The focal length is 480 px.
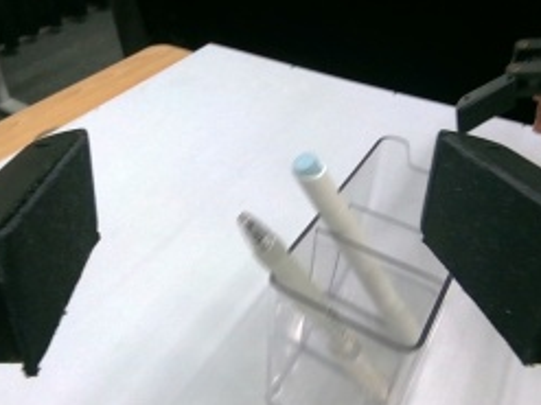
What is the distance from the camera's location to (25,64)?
2.05 metres

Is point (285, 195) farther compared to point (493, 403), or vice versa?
point (285, 195)

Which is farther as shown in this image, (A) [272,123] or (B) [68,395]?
(A) [272,123]

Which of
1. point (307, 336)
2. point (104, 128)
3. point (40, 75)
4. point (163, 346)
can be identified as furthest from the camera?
point (40, 75)

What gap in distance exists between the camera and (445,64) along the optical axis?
89.1 cm

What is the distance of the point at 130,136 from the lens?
1.485 ft

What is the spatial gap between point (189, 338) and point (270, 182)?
159 millimetres

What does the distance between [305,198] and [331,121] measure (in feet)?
0.40

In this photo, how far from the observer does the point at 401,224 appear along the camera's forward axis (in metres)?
0.25

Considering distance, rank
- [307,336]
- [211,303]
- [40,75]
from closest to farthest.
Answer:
[307,336]
[211,303]
[40,75]

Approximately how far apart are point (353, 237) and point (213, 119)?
291 mm

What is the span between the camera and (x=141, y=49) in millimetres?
1453

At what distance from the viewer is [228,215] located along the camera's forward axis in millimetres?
372

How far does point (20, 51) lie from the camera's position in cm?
216.7

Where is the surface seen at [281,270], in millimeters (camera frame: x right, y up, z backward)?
(4, -26, -188)

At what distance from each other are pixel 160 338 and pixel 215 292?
0.05 meters

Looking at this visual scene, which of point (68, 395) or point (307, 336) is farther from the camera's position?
point (68, 395)

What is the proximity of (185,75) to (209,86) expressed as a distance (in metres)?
0.04

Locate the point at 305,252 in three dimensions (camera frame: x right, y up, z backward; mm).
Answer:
(15, -22, -217)

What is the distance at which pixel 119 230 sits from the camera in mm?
355

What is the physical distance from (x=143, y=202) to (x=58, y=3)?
92.76 inches

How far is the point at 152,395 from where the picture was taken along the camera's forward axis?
10.22 inches

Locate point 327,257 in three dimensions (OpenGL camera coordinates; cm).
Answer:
(2.6, -2.6, -22.9)
